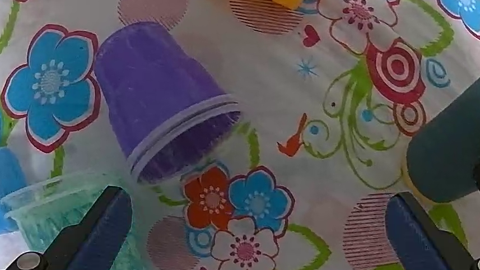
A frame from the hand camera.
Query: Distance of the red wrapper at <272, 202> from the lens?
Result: The camera can't see the red wrapper from here.
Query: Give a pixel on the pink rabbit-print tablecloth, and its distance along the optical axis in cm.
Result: I can't see the pink rabbit-print tablecloth here.
